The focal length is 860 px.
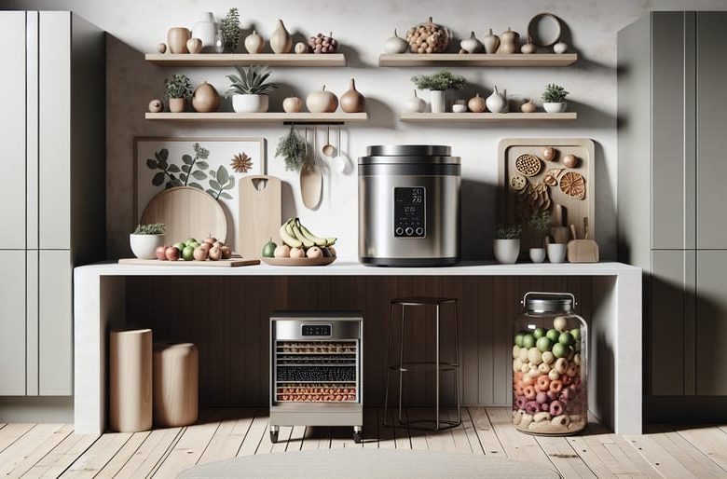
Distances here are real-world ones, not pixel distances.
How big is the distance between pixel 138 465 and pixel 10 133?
1.65m

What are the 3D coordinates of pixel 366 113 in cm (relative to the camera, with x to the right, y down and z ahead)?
(2, -64, 435)

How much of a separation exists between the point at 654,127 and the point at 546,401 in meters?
1.34

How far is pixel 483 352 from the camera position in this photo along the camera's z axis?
443 centimetres

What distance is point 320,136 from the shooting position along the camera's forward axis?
444 centimetres

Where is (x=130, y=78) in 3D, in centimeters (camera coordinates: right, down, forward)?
(-120, -83, 443)

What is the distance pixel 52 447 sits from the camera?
3672 mm

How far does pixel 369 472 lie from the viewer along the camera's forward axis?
81.6 inches

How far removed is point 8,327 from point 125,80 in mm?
1373

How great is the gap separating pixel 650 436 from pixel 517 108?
5.66 feet

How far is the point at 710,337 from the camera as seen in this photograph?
3986 mm

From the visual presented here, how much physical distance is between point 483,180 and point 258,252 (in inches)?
47.8

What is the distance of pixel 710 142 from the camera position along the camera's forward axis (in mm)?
3932

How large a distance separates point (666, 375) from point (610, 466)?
0.78 metres

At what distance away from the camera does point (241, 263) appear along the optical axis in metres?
3.92

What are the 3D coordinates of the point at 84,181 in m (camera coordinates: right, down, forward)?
(-1.34, -0.28, 4.11)

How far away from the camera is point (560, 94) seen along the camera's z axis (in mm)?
4285

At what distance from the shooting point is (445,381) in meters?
4.46
